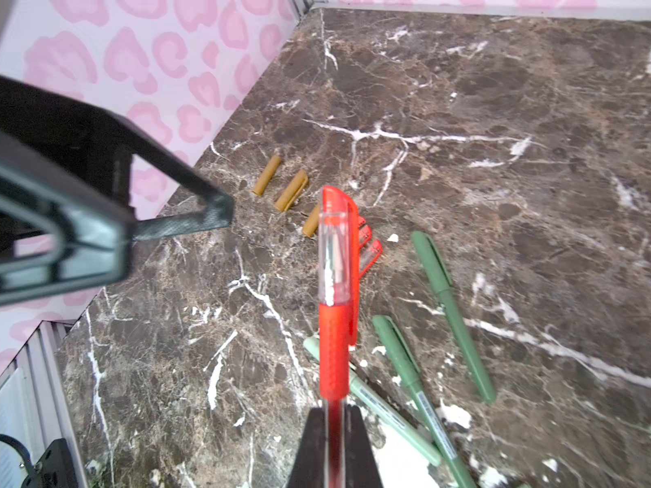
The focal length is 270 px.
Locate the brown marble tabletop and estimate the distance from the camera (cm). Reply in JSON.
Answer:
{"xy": [535, 212], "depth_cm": 23.3}

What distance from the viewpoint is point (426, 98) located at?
323 millimetres

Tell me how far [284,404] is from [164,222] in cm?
20.2

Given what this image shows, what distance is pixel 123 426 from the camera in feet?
1.10

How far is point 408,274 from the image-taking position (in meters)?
0.26

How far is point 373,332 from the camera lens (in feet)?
0.83

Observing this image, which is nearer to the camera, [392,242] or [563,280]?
[563,280]

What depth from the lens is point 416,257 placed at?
10.32 inches

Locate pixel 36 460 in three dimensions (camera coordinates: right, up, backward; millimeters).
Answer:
(-386, -271, -373)

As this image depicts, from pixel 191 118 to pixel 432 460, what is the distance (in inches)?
23.15

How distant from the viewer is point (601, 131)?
23.3cm

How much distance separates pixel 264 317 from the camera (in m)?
0.31

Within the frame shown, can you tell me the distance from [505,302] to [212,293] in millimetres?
320

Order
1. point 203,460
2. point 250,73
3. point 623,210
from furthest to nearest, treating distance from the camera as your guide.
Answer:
point 250,73 → point 203,460 → point 623,210

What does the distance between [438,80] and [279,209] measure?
0.24 metres

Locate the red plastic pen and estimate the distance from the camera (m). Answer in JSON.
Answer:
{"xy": [333, 351], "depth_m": 0.091}

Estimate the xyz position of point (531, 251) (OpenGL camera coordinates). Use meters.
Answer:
(0.171, -0.006, -0.223)

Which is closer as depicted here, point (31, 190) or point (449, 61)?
point (31, 190)

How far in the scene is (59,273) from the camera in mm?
70
